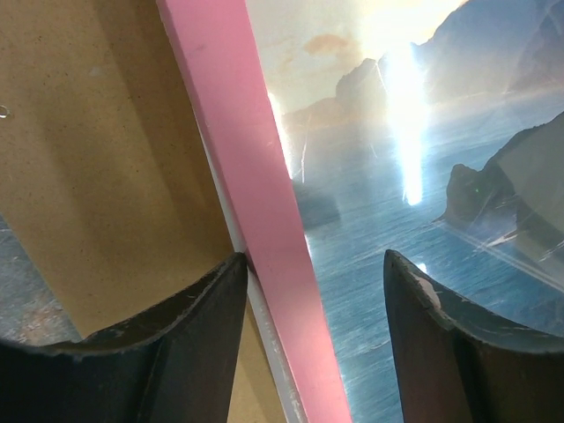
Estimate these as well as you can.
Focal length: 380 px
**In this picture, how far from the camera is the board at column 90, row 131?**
Somewhere near 12.3 cm.

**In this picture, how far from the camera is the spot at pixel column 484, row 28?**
Somewhere near 15.0 cm.

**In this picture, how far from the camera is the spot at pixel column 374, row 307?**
Somewhere near 18.7 cm.

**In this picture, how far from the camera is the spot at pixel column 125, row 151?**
Somewhere near 12.8 cm.

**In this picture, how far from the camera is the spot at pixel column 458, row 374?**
Somewhere near 6.5 cm.

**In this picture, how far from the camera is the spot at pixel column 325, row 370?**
Somewhere near 16.8 cm.

